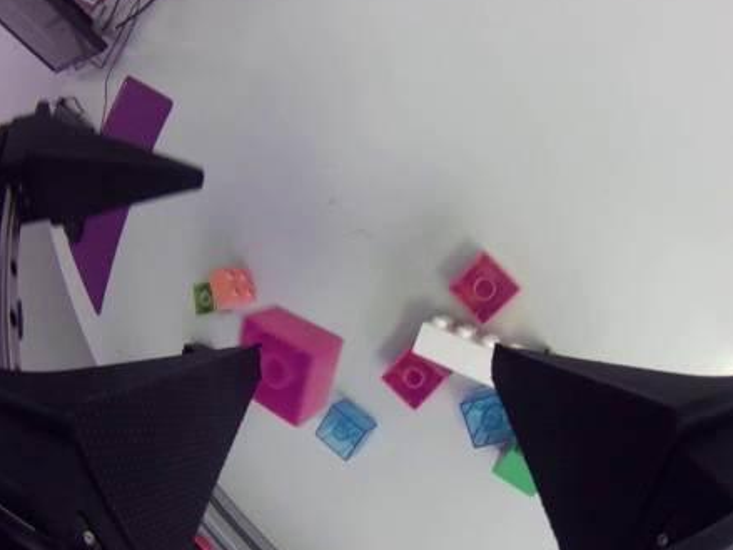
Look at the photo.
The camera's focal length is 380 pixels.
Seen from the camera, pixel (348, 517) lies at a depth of 0.27 meters.
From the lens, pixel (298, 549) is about 0.30 meters away.
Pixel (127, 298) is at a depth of 0.44 meters.
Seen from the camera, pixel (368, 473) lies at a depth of 0.26 meters.
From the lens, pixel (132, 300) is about 0.43 meters away.
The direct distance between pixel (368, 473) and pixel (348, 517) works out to 0.05 meters.
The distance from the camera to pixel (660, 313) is 0.18 meters.
